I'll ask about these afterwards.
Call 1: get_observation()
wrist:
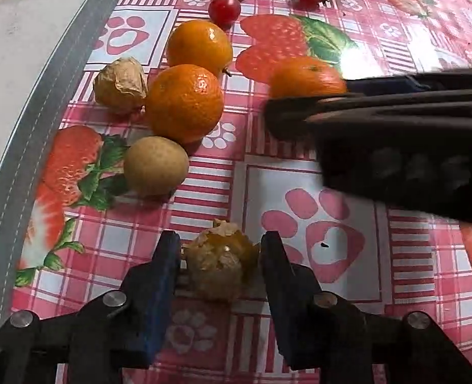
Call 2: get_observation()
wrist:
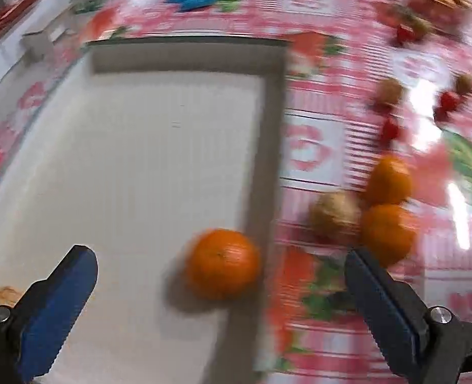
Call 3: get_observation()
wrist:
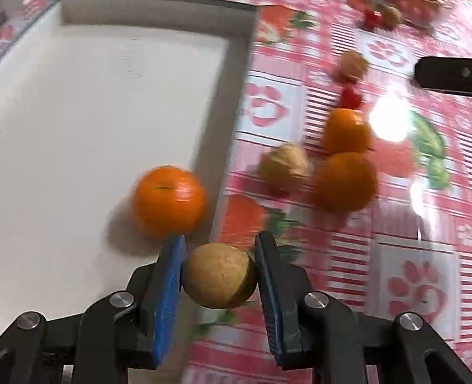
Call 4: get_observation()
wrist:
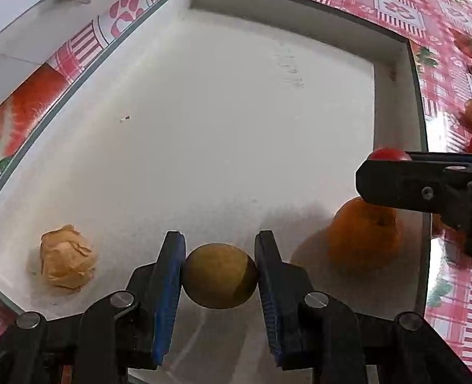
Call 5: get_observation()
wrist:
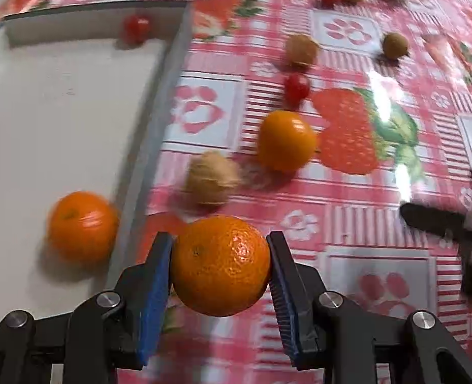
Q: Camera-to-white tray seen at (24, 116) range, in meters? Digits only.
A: 0.200
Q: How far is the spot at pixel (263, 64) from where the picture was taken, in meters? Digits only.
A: 0.231
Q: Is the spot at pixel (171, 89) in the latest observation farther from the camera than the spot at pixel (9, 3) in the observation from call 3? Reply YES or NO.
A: NO.
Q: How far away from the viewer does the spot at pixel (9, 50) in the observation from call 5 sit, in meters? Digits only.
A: 0.239
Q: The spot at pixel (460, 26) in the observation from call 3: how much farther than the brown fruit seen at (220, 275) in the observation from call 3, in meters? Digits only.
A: 0.256
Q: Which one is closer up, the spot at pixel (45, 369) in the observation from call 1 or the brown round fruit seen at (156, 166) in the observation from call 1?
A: spot at pixel (45, 369) in the observation from call 1
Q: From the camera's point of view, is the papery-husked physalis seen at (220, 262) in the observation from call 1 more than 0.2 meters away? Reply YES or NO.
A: NO.
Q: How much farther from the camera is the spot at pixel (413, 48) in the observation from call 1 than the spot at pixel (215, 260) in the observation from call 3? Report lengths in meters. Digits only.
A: 0.094
